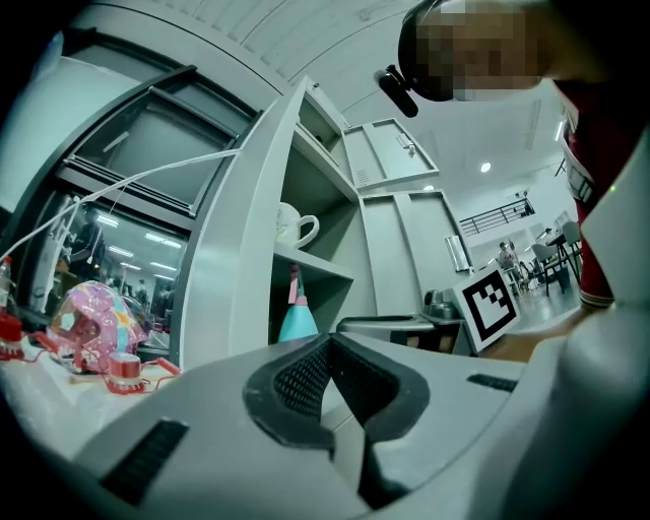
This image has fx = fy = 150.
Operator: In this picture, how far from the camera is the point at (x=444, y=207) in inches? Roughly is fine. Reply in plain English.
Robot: The point at (x=444, y=207) lies at roughly 14 inches from the camera.
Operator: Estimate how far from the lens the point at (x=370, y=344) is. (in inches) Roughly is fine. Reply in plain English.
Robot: The photo places the point at (x=370, y=344) at a depth of 3 inches.
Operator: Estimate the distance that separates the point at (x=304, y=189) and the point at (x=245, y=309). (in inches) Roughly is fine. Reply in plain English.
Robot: The 3D distance between the point at (x=304, y=189) and the point at (x=245, y=309) comes to 15 inches.
